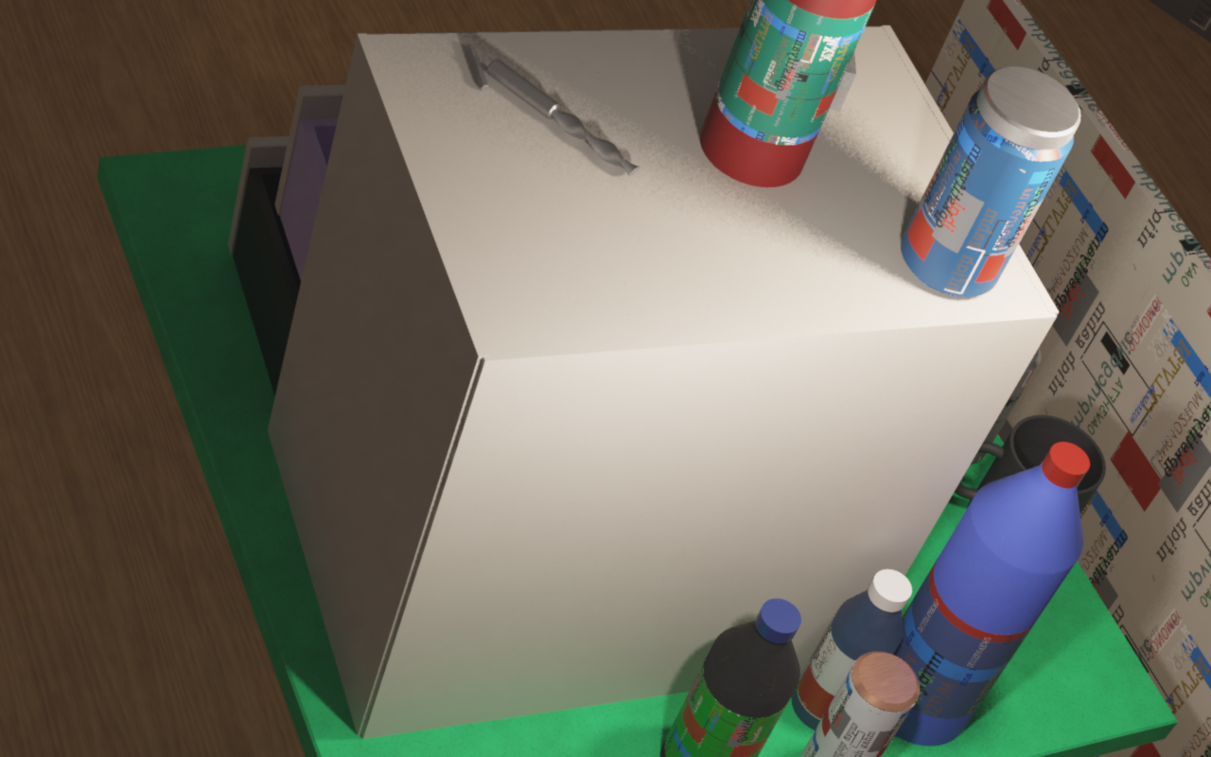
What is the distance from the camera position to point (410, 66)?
59.76 inches

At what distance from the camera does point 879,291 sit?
1.487 meters

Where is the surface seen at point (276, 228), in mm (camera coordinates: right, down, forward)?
(-269, -123, 1824)

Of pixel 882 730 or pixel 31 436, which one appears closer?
pixel 882 730

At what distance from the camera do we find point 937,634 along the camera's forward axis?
1.699m

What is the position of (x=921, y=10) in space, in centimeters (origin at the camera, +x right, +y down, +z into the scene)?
(55.9, -65.1, 395.4)

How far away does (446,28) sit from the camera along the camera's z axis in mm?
3581

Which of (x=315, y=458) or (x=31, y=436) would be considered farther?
(x=31, y=436)

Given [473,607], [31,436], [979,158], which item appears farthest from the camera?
[31,436]

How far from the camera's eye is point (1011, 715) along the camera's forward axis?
182.8cm

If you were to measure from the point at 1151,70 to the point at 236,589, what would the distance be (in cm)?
208.1

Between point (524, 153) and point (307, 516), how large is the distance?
0.397 meters

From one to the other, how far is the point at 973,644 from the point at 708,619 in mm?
201

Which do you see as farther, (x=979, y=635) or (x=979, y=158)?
(x=979, y=635)

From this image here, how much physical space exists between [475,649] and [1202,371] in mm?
809

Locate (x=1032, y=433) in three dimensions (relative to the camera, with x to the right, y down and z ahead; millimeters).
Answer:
(371, 48, 1939)

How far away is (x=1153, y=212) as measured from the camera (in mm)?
2086

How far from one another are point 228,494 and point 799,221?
1.775 feet

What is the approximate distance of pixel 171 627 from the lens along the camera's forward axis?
8.824ft

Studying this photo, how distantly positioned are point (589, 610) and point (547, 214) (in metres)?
0.321

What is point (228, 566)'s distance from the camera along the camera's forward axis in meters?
2.771

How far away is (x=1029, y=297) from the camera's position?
4.997 ft

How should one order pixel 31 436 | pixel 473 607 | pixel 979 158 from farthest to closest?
pixel 31 436, pixel 473 607, pixel 979 158
